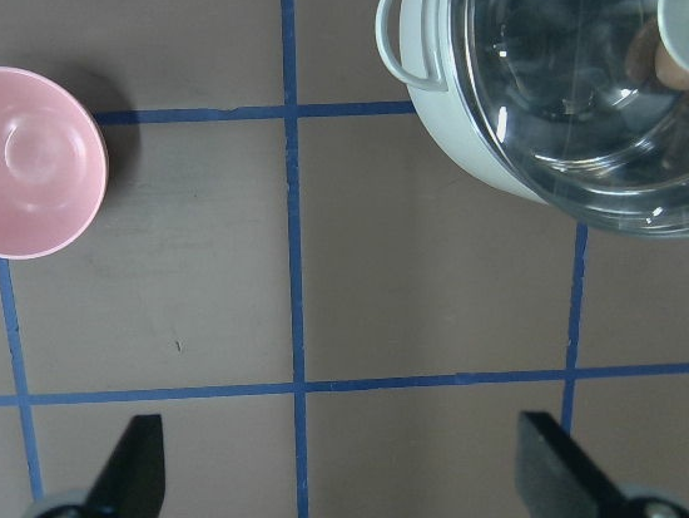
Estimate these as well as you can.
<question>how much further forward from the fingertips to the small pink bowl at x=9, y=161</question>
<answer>Roughly 29.7 cm ahead of the tips.</answer>
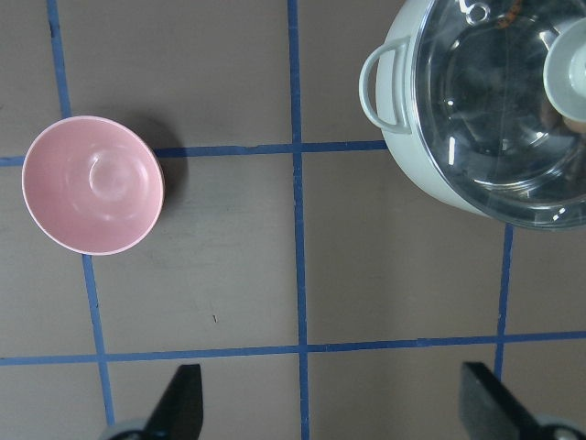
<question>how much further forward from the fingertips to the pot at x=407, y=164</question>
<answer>Roughly 23.7 cm ahead of the tips.</answer>
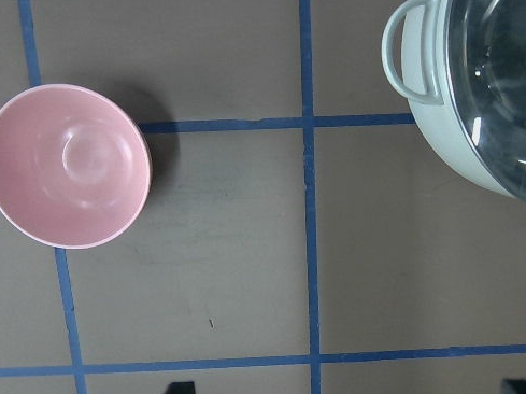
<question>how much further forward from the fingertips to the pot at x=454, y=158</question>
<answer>Roughly 23.4 cm ahead of the tips.</answer>
